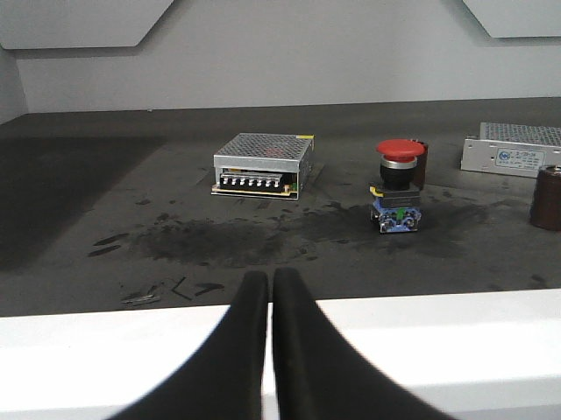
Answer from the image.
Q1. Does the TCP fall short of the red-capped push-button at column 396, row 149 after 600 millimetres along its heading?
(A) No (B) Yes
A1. (A) No

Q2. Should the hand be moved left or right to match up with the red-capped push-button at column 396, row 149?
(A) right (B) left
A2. (A) right

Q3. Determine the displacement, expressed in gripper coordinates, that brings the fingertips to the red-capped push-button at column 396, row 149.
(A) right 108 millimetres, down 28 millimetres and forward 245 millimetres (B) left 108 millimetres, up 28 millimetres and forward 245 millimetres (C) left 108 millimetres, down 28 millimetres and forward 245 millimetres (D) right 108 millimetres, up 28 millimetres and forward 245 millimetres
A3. (A) right 108 millimetres, down 28 millimetres and forward 245 millimetres

